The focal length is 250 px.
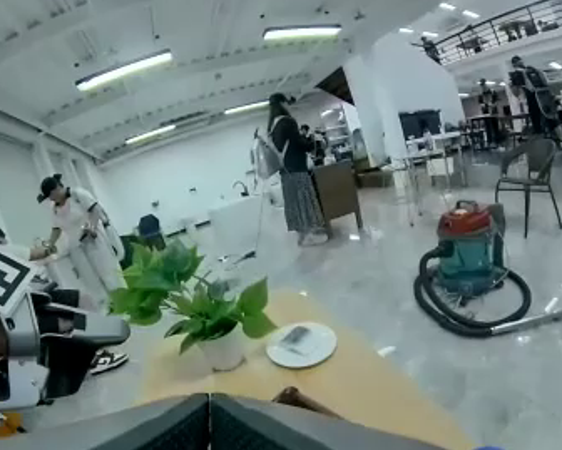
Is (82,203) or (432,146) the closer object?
(82,203)

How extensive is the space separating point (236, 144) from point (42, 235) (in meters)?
4.10

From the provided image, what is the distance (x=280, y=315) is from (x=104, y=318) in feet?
1.67

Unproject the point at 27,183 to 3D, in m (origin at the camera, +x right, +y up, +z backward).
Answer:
(-3.307, 0.742, -2.347)

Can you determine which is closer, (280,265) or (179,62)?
(280,265)

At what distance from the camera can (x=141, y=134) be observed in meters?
4.61

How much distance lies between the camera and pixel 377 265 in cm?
194.0

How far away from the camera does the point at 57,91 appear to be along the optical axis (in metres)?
2.44

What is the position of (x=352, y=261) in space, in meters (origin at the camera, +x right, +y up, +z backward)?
(0.585, -0.288, -2.104)

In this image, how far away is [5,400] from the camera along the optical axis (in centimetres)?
9.4

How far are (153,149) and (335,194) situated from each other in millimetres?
3992

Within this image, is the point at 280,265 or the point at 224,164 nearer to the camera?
the point at 280,265

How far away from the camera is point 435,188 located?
398.5 centimetres

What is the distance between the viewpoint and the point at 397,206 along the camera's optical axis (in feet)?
11.40

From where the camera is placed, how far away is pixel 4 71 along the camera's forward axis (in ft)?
4.92

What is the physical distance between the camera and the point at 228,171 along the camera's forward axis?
5.34m

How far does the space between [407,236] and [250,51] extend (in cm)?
368.4

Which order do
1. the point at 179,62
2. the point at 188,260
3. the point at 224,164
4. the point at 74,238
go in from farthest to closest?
the point at 224,164, the point at 179,62, the point at 74,238, the point at 188,260

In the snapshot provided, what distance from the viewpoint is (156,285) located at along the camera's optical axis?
1.265 ft

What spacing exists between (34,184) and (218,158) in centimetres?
352.0

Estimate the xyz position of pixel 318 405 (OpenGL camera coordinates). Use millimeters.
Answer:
(55, -205, -256)

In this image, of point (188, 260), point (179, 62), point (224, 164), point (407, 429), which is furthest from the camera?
point (224, 164)

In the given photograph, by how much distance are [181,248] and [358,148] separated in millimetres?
6183
